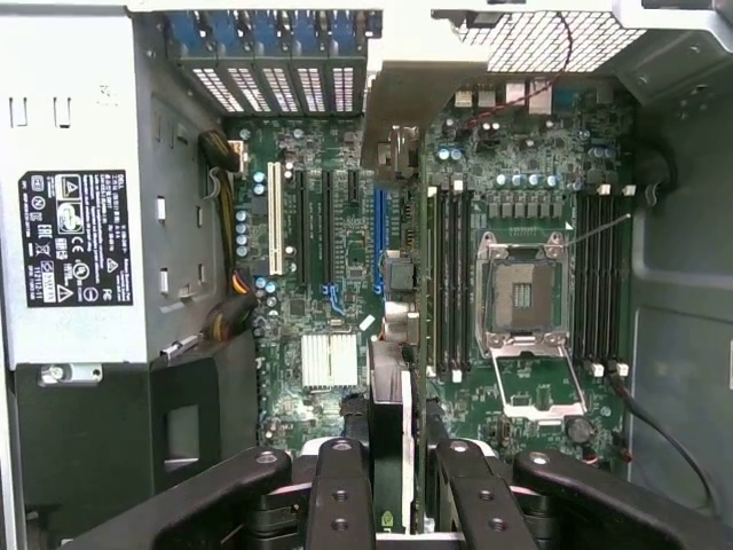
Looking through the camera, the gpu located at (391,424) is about 119 millimeters away.
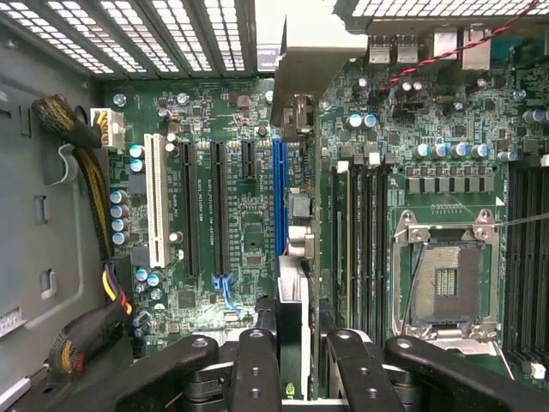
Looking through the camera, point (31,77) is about 162 millimeters away.
